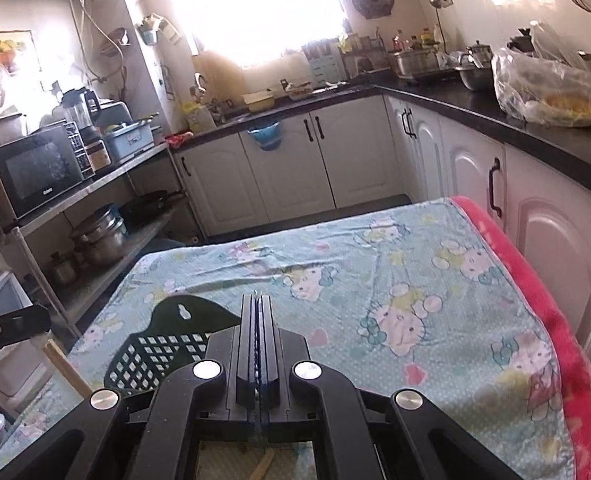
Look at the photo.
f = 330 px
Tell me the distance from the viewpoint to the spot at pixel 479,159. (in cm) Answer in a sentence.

Measured from the camera, the spot at pixel 479,159 is 64 cm away.

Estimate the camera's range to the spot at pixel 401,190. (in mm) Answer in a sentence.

The camera sees the spot at pixel 401,190 at a depth of 1810 mm.

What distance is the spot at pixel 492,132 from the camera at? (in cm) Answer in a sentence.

In camera coordinates, the spot at pixel 492,132 has a depth of 50 cm.

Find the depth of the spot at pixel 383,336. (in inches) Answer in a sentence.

The estimated depth of the spot at pixel 383,336 from the camera is 15 in.

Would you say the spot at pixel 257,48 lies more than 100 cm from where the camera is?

yes

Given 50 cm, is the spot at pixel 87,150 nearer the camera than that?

no

